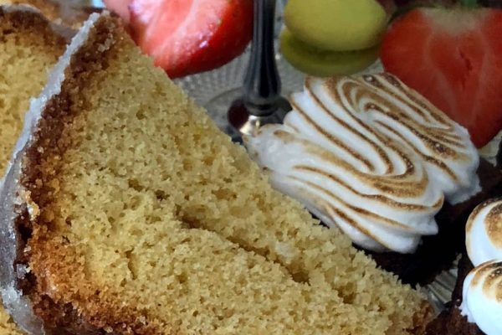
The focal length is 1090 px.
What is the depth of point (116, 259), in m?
0.199
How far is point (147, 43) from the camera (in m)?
0.289
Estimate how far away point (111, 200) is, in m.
0.203
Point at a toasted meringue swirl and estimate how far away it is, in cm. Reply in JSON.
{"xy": [369, 159], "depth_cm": 22.7}
